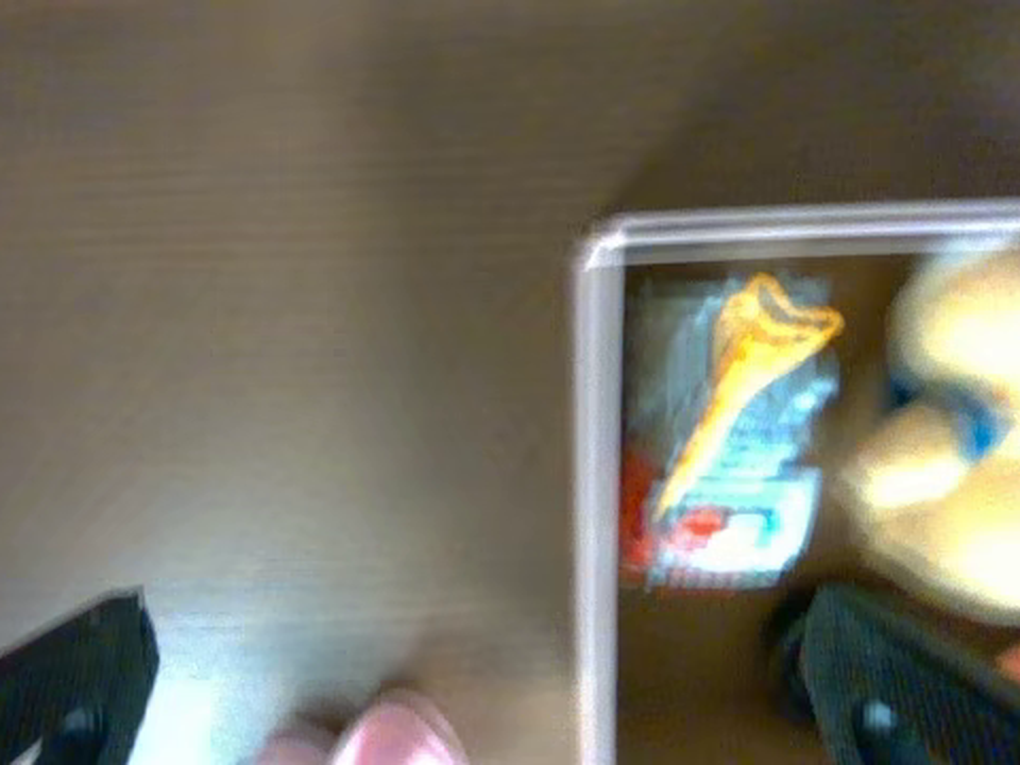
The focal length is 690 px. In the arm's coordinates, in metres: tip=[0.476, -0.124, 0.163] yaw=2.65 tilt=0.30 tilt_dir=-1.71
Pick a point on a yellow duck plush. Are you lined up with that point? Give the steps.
Yellow duck plush: at (999, 481)
Where the gripper would land: (533, 395)
Offset right in the picture ~ 0.136 m
Offset up in the picture ~ -0.011 m
Picture right, in the arm's axes = (cos(yaw), sin(yaw)) = (cos(2.65), sin(2.65)) = (-0.882, 0.472)
Picture up, in the arm's axes = (-sin(yaw), cos(yaw)) = (-0.472, -0.882)
Move = offset right * picture right + offset up * picture up = 0.136 * (-0.882, 0.472) + (-0.011) * (-0.472, -0.882) = (-0.115, 0.074) m
New position = tip + move = (0.476, -0.124) + (-0.115, 0.074) = (0.361, -0.050) m
Length of the move = sqrt((-0.115)**2 + 0.074**2) = 0.137 m
Lined up (within 0.02 m)? 0.137 >= 0.02, so no
